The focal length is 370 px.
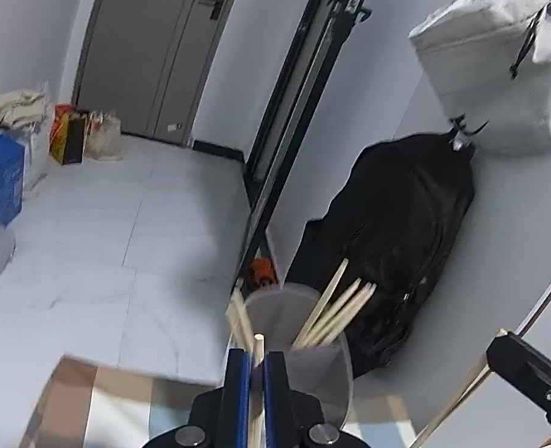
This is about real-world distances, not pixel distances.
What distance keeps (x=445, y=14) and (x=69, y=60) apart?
233.3cm

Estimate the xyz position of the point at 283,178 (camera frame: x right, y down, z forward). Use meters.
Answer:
(0.024, -0.129, 1.056)

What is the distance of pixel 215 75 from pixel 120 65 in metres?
0.627

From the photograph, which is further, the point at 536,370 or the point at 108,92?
the point at 108,92

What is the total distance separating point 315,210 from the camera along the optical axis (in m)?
1.180

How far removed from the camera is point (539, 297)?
38.8cm

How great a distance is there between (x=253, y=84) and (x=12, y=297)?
195.1 cm

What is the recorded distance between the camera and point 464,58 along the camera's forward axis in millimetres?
371

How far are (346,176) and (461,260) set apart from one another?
538 mm

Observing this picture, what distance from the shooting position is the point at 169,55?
2.154 meters

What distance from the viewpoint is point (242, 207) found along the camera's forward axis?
1909 mm

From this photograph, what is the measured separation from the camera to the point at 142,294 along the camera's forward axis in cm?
108.4

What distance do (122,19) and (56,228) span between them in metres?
1.550

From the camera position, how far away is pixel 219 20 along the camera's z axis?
6.875 ft

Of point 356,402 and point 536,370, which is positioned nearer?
point 536,370

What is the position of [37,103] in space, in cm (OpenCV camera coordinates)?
(-83.3, -46.3, 108.9)

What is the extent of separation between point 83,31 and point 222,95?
1.026 m

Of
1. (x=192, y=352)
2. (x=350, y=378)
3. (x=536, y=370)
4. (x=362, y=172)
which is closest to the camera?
(x=536, y=370)

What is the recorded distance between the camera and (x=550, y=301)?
1.291 ft

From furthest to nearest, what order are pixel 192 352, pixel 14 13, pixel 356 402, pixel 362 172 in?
pixel 14 13
pixel 192 352
pixel 362 172
pixel 356 402

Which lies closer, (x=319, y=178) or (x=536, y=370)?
(x=536, y=370)

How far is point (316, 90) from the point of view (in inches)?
36.95

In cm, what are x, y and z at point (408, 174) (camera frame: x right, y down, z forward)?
(19.4, -7.6, 52.1)
